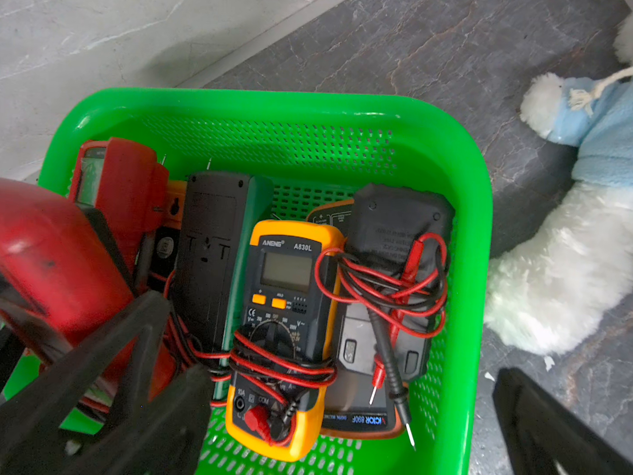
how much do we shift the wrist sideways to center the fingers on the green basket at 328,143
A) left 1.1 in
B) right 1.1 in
A) left 1.1 in
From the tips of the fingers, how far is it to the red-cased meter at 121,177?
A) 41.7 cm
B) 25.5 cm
B) 25.5 cm
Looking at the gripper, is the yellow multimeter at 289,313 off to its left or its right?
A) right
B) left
B) left
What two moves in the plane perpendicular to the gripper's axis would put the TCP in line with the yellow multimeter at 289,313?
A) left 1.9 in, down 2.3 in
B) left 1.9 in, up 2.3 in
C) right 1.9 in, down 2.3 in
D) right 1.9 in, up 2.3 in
A) left 1.9 in, down 2.3 in
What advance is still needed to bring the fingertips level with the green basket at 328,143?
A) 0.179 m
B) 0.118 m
A) 0.179 m
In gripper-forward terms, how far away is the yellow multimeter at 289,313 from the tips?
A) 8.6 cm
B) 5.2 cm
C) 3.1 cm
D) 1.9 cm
A) 8.6 cm
